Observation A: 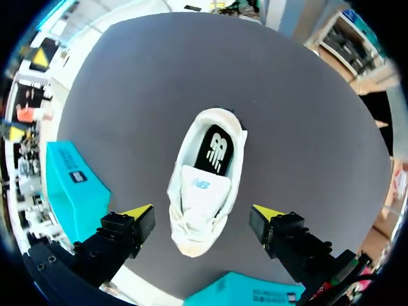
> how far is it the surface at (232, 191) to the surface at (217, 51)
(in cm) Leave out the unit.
30.7
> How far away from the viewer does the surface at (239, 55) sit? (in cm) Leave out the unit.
24.0
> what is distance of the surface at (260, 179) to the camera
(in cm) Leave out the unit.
24.6
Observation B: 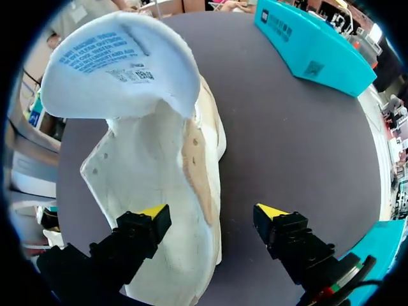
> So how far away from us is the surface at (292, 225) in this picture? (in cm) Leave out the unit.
6.4
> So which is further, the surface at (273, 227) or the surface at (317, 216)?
surface at (317, 216)
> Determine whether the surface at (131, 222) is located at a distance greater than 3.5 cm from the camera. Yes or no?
yes
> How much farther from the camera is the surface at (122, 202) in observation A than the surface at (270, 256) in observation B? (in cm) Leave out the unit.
17.7
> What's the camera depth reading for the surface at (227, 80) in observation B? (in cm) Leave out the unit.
21.1
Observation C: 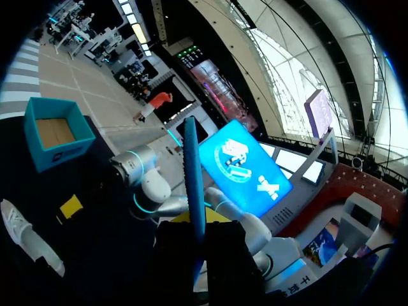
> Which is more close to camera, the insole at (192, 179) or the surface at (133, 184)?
insole at (192, 179)
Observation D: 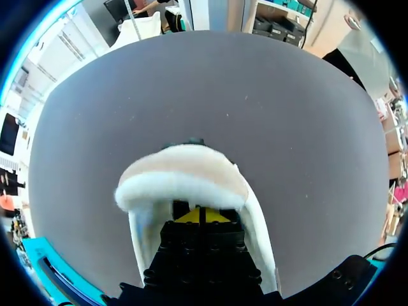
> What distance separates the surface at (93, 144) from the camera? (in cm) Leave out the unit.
17.5
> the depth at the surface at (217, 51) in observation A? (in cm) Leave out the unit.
24.9
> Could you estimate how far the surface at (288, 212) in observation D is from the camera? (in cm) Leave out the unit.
13.7
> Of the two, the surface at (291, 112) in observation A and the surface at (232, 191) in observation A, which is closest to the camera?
surface at (232, 191) in observation A
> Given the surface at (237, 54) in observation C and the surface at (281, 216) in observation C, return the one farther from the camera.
surface at (237, 54) in observation C
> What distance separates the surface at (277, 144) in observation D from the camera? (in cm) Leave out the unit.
15.7
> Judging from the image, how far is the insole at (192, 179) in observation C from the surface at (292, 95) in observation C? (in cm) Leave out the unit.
646.0
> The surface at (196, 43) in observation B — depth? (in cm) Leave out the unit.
25.3
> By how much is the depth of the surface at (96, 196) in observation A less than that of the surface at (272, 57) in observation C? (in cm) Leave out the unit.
397.1
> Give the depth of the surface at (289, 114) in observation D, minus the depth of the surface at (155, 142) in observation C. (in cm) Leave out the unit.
-479.3
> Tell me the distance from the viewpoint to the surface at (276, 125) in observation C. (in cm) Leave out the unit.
570.5
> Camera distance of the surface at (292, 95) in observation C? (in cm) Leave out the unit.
449.0
